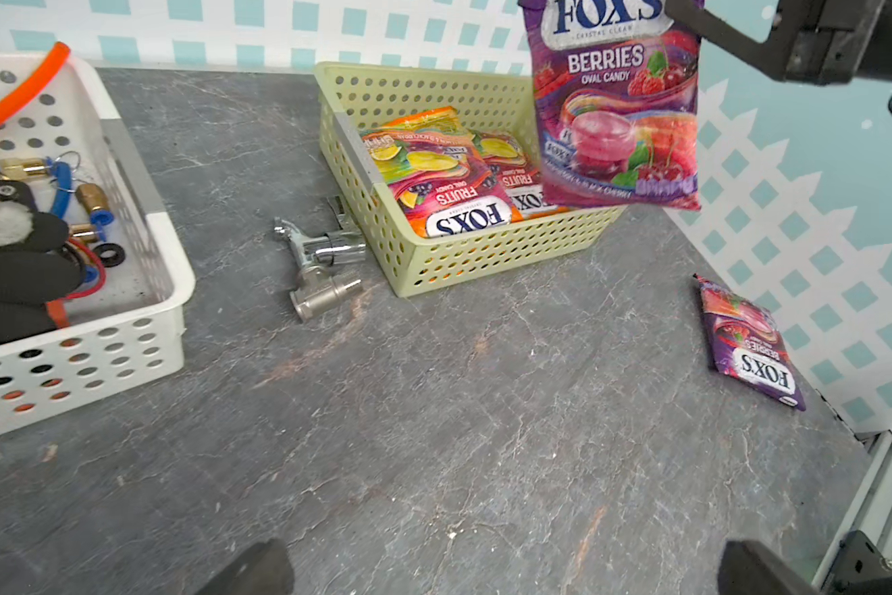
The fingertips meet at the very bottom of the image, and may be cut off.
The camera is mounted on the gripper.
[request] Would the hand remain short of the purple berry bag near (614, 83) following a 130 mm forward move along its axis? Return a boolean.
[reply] True
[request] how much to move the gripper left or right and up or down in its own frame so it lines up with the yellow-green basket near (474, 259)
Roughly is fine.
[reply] Move the gripper 20 mm to the left and 58 mm down.
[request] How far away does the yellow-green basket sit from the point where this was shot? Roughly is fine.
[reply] 418 mm.
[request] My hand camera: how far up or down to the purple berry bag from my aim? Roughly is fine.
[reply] Target offset 80 mm up.
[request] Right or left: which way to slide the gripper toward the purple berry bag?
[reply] Confirmed: right.
